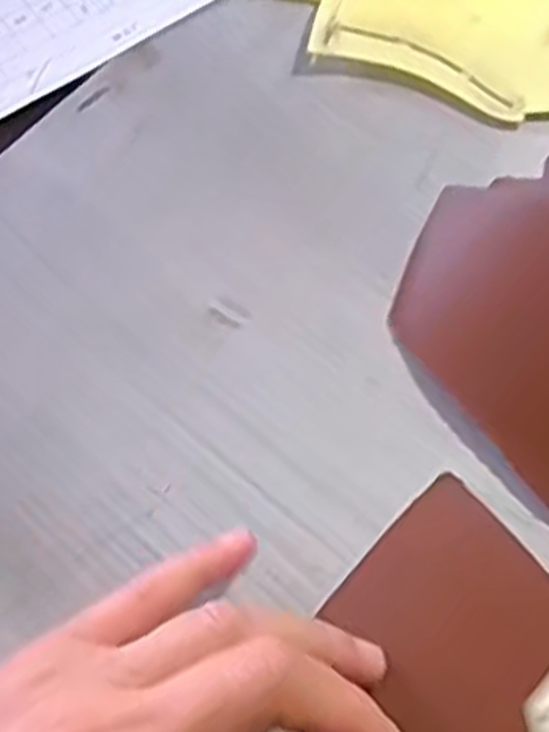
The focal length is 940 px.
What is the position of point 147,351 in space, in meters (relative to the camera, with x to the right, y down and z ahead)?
(-0.047, -0.006, 0.348)

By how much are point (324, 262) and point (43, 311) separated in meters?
0.11

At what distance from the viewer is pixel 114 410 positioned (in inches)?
13.39

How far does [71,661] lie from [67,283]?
14.5cm

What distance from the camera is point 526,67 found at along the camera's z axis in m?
0.39

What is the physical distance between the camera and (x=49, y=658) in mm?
273

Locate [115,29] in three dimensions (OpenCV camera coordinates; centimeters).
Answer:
(-7.3, -15.4, 41.0)

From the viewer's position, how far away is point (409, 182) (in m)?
0.38

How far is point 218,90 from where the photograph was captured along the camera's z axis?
0.40m

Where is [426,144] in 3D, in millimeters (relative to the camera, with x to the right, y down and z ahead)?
(64, -92, 382)

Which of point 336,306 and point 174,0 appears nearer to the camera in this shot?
point 336,306

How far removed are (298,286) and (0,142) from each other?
143mm

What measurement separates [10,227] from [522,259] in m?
0.20

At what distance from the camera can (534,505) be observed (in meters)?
0.33

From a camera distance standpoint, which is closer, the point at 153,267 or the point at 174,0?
the point at 153,267

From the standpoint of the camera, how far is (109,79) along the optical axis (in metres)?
0.40

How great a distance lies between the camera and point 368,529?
12.66 inches

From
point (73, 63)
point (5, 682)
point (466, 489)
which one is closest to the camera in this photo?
point (5, 682)

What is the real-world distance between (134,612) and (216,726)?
49 mm

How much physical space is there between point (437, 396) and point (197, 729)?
144 mm

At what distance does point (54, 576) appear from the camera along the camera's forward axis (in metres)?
0.32

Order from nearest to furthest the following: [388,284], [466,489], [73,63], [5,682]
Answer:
[5,682] → [466,489] → [388,284] → [73,63]

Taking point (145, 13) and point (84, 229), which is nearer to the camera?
point (84, 229)
